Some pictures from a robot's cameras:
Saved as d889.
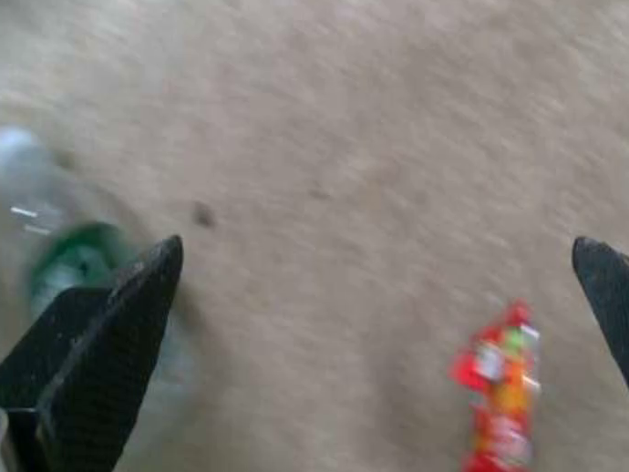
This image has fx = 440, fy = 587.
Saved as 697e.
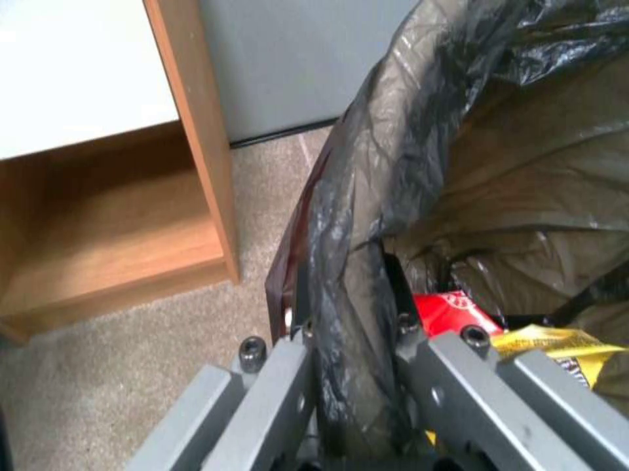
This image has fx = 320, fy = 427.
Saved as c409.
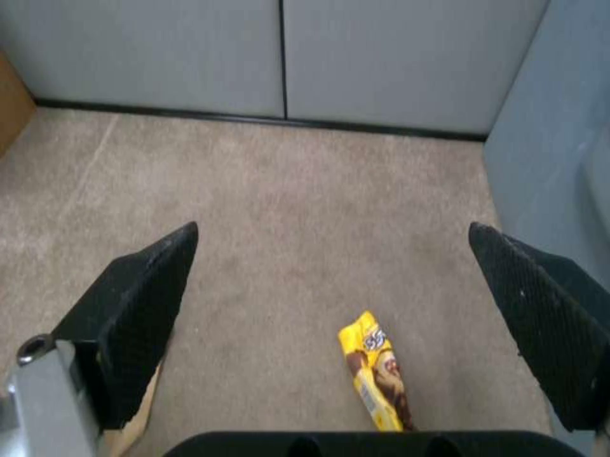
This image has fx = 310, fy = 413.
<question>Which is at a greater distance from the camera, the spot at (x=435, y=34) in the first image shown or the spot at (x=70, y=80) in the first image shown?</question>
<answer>the spot at (x=70, y=80) in the first image shown</answer>
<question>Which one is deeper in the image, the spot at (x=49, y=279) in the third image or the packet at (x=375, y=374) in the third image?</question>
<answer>the spot at (x=49, y=279) in the third image</answer>
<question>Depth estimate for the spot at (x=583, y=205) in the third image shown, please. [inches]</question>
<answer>13.0 inches</answer>
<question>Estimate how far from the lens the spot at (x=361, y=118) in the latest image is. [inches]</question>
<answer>23.7 inches</answer>
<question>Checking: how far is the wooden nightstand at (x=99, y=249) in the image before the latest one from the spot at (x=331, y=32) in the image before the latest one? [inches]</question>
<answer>22.1 inches</answer>
